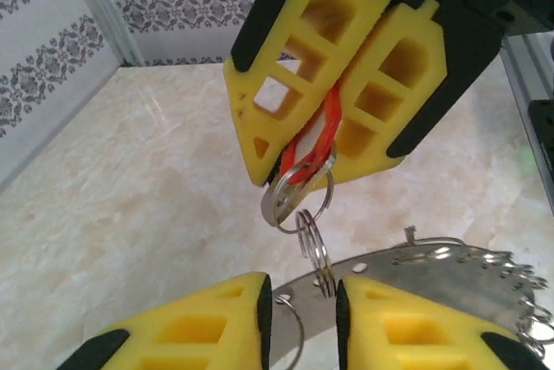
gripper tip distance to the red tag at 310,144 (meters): 0.037
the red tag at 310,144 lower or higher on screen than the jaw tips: higher
